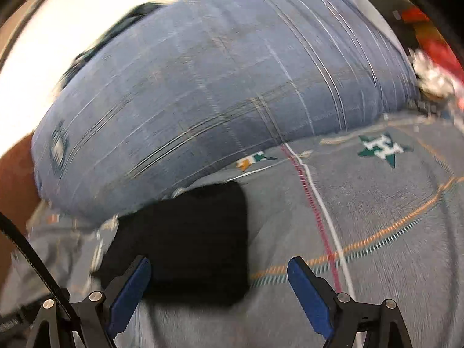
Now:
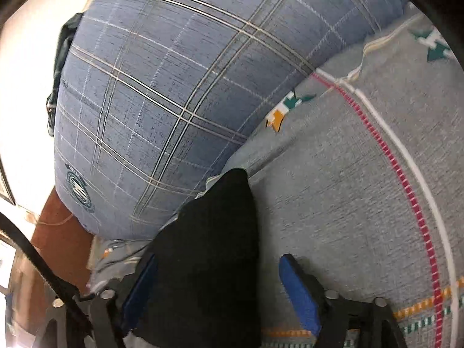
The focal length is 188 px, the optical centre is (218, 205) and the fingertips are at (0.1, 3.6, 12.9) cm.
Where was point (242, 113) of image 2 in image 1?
[223, 152]
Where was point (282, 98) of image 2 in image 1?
[253, 153]
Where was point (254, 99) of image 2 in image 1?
[236, 146]
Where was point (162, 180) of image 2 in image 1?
[140, 175]
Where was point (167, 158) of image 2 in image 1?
[154, 159]
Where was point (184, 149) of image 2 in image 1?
[171, 158]
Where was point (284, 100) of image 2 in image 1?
[254, 155]
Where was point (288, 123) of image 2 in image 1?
[251, 169]
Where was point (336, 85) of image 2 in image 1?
[292, 157]
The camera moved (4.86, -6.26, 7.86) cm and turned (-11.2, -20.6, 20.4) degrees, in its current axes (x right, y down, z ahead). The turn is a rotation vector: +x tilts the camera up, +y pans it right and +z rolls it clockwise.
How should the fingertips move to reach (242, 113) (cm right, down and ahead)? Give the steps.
Same point in image 1: (223, 152)
Lens distortion: too large to triangulate
Estimated depth ≈ 24.5 cm
Right of the camera ≈ 3.4 cm
Down from the camera ≈ -13.3 cm
Offset = (right, down, depth) - fingertips = (3.4, -13.3, 24.5) - (0.1, 3.6, 12.9) = (3.3, -16.9, 11.6) cm
Would closing now pinch that exact spot? no
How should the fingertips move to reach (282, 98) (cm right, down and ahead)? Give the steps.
Same point in image 1: (253, 153)
Lens distortion: too large to triangulate
Estimated depth ≈ 22.1 cm
Right of the camera ≈ 8.9 cm
Down from the camera ≈ -15.1 cm
Offset = (right, down, depth) - fingertips = (8.9, -15.1, 22.1) - (0.1, 3.6, 12.9) = (8.8, -18.7, 9.2) cm
Would closing now pinch that exact spot? no
